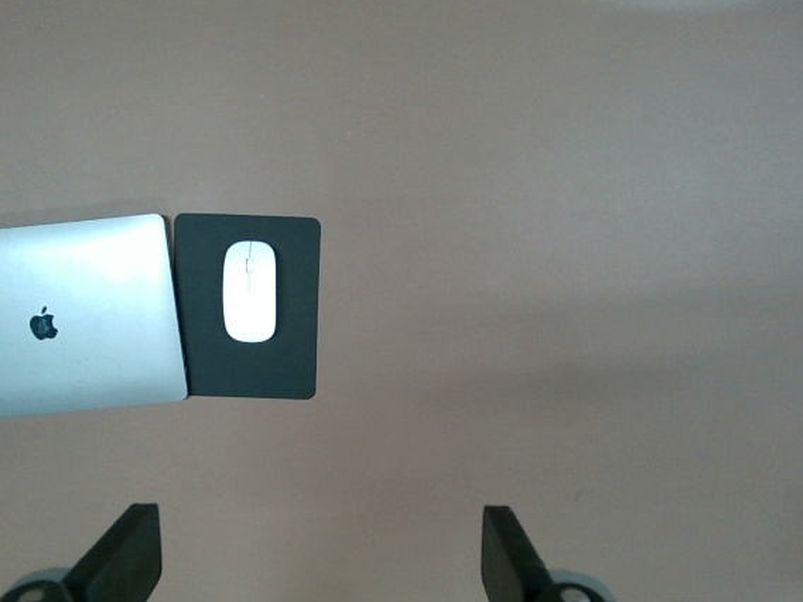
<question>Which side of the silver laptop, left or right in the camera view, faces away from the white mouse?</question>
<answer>Left.</answer>
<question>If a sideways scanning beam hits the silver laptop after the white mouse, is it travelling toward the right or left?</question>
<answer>Left.</answer>
